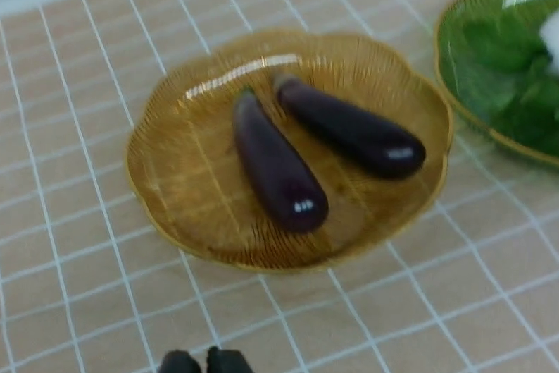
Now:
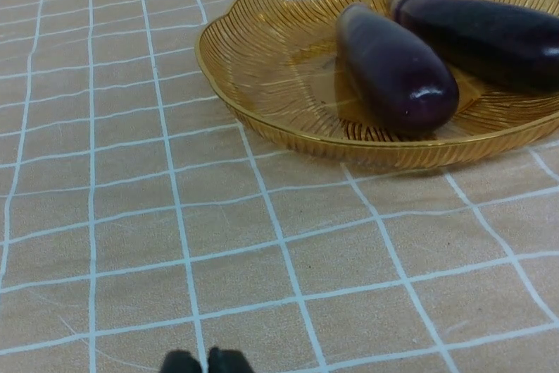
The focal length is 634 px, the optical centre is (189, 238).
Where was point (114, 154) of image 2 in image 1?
[75, 264]
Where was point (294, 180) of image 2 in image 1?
[219, 281]
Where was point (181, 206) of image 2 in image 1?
[140, 317]
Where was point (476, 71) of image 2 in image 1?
[342, 160]
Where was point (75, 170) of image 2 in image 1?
[48, 285]
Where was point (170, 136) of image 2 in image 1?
[116, 239]
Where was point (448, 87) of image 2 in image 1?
[317, 199]
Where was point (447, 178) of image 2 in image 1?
[327, 269]
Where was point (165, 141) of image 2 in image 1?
[113, 245]
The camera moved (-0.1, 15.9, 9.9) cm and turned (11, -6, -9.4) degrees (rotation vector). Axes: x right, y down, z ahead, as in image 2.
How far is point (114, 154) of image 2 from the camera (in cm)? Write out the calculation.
Same point in image 1: (75, 264)
Lens distortion: small
With the camera's turn undone = (75, 264) rotated by (-11, 6, 9.4) degrees = (128, 373)
Disparity in y = 373 - 154 = 219 px
Pixels from centre = 373 - 238 = 135 px
Depth = (focal length * move down - pixels from centre * move ahead) / disparity = (634 * 15.9 - 135 * 9.9) / 219 = (10080.6 - 1336.5) / 219 = 8744.1 / 219 = 39.9 cm
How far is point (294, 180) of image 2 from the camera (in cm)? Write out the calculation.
Same point in image 1: (219, 281)
Lens distortion: small
With the camera's turn undone = (219, 281) rotated by (-11, 6, 9.4) degrees = (270, 417)
Disparity in y = 417 - 180 = 237 px
Pixels from centre = 417 - 238 = 179 px
Depth = (focal length * move down - pixels from centre * move ahead) / disparity = (634 * 15.9 - 179 * 9.9) / 237 = (10080.6 - 1772.1) / 237 = 8308.5 / 237 = 35.1 cm
